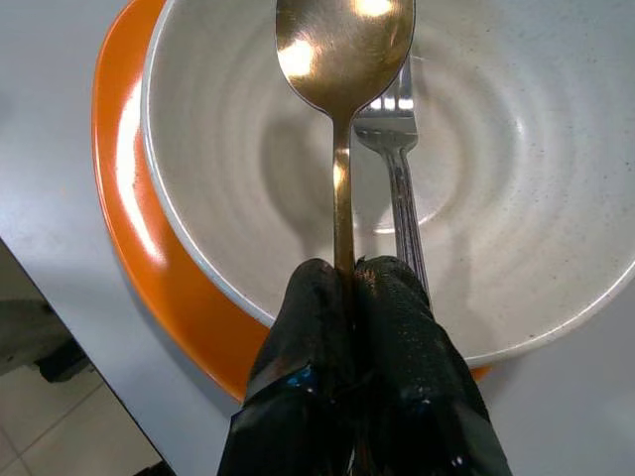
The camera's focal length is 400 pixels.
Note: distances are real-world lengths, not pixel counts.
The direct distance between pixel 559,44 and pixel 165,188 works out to 148 mm.
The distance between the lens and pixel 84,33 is 197 mm.
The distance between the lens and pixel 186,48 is 126 mm.
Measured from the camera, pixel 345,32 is 112 mm away.
